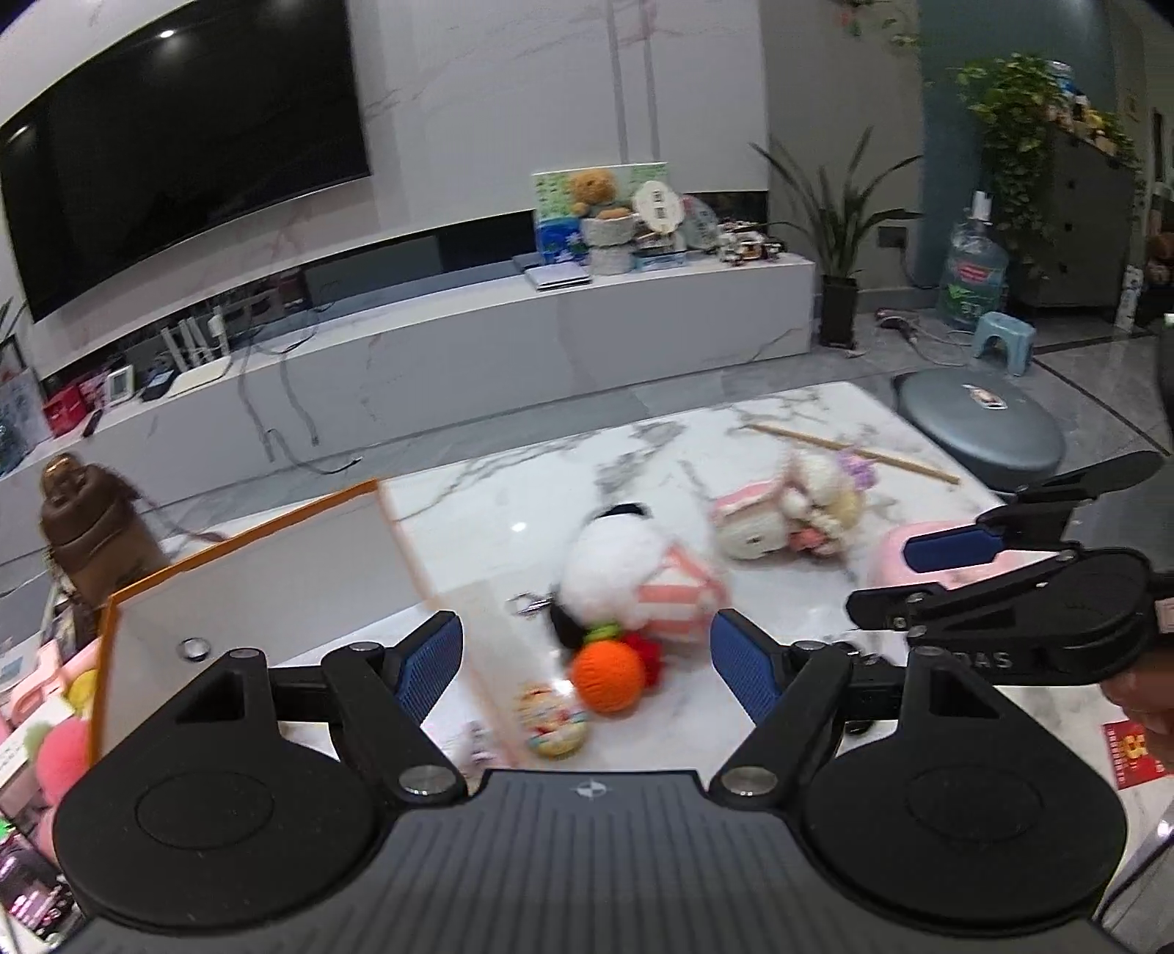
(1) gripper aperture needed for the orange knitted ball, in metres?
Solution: Approximately 0.039 m
